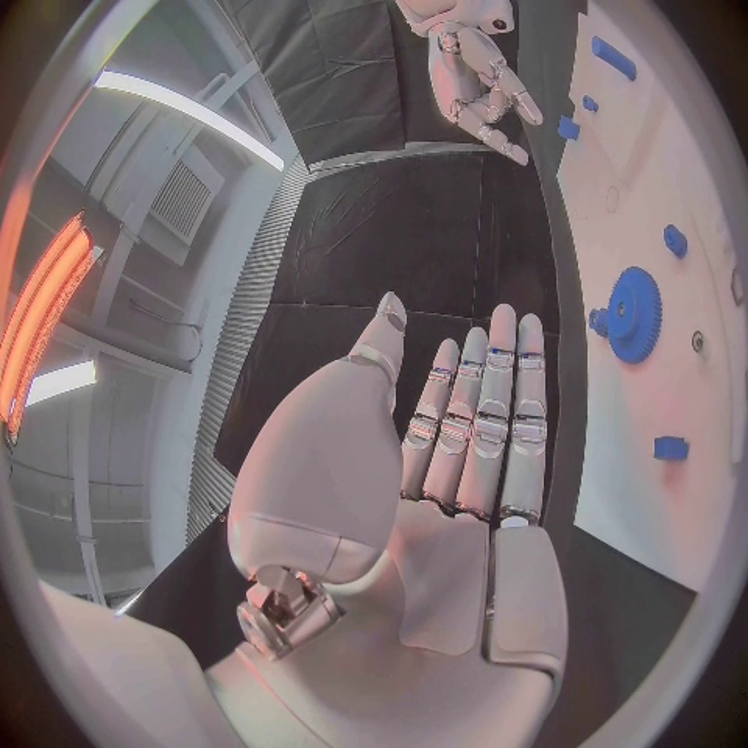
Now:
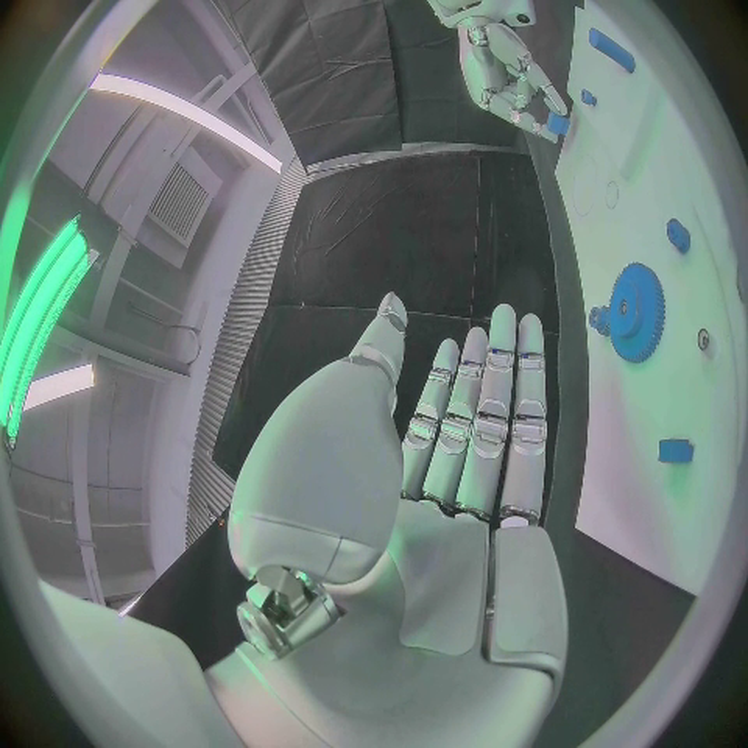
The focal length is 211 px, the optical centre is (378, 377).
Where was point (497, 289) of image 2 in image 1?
[498, 289]
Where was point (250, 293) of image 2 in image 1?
[251, 291]
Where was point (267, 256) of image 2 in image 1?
[268, 254]
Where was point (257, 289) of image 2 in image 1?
[259, 287]
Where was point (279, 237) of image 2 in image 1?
[281, 235]
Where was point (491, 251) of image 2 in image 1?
[492, 252]
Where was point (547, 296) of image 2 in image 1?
[548, 298]
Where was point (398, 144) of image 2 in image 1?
[400, 143]
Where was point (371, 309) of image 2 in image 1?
[371, 308]
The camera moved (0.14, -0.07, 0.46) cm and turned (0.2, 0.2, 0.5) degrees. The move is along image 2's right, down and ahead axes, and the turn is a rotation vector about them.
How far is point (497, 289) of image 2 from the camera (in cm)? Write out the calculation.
In image 1: (498, 289)
Lens distortion: too large to triangulate
Depth ≈ 59.4 cm
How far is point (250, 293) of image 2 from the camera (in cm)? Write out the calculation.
In image 1: (251, 291)
Lens distortion: too large to triangulate
Depth ≈ 105.8 cm
